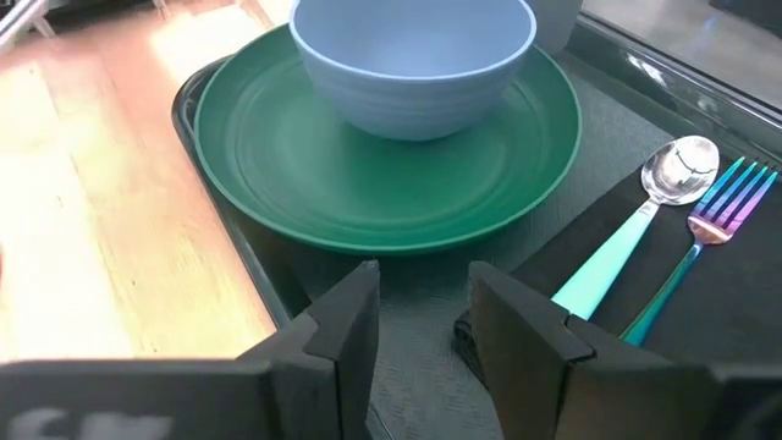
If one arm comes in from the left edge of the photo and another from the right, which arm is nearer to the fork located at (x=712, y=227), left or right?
right
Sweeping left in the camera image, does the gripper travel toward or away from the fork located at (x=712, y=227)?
away from
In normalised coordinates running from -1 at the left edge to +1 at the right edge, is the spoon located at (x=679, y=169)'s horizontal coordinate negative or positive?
positive
